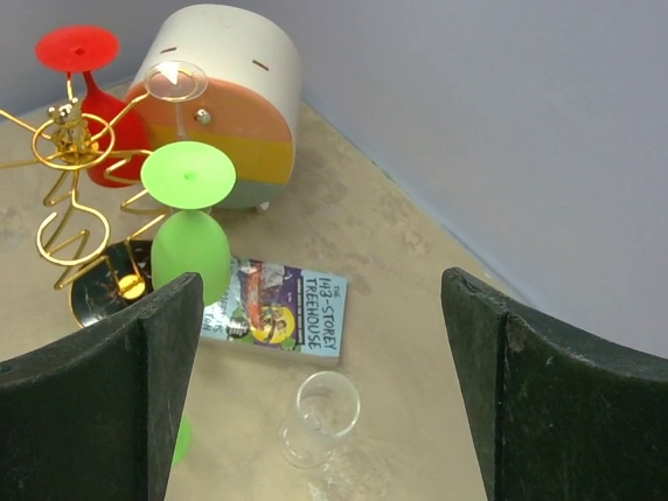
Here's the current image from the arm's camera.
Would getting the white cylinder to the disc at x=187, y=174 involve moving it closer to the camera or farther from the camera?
Closer
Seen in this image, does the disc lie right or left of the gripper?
Left
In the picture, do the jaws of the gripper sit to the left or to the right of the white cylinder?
Right
